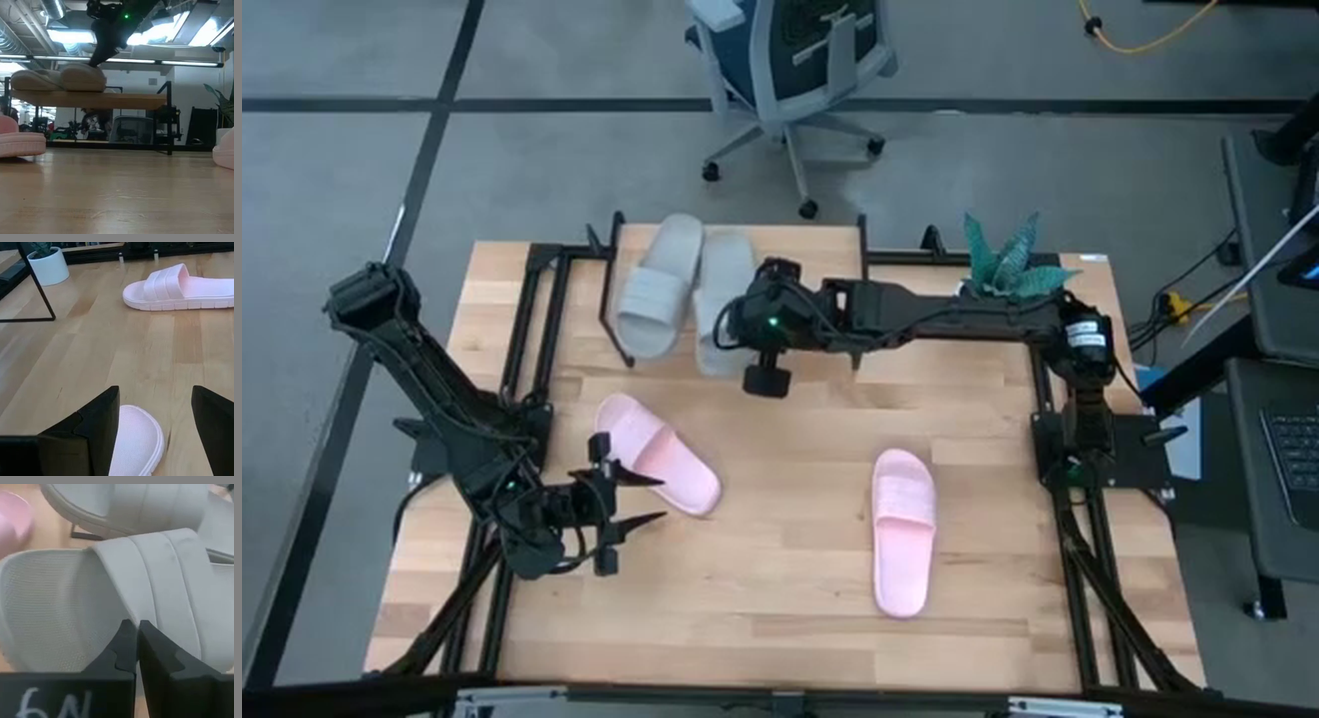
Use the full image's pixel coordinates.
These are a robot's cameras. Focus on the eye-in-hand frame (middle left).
How far are you from the pink slide at pixel (x=134, y=450)? Measure from the fingertips. (Unit: millimeters) A rough figure will do. Reply in plain English. Distance from the fingertips to the pink slide at pixel (x=134, y=450): 122 mm.
